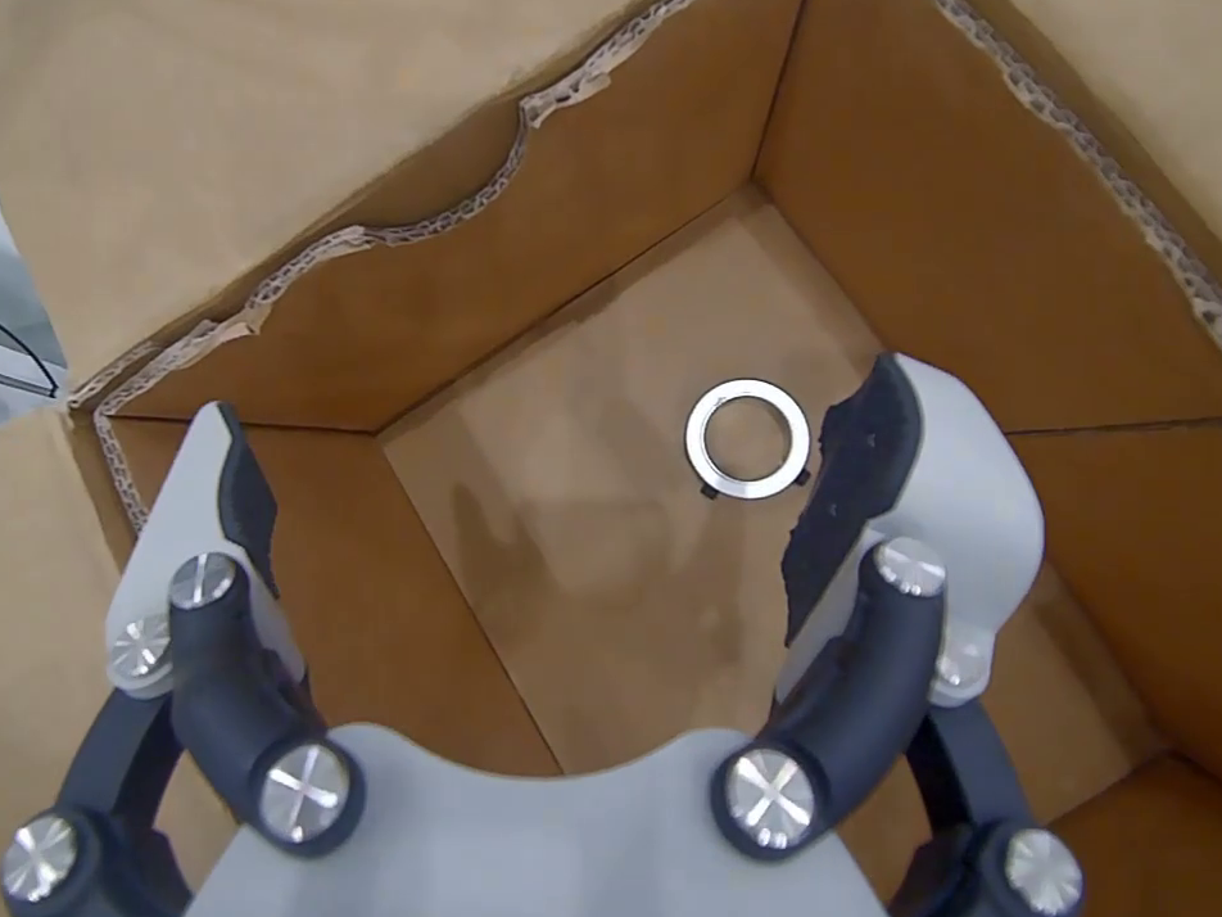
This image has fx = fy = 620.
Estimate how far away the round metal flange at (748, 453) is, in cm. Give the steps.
Physical size ≈ 4.9 cm
Edge pixels: (748, 379), (748, 498)
Apparent size = 498 - 379 = 119 px
Depth = focal length * physical size / apparent size = 620 * 4.9 / 119 = 25.5 cm
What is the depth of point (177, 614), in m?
0.077
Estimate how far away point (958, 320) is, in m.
0.199
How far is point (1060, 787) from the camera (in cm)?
22.4
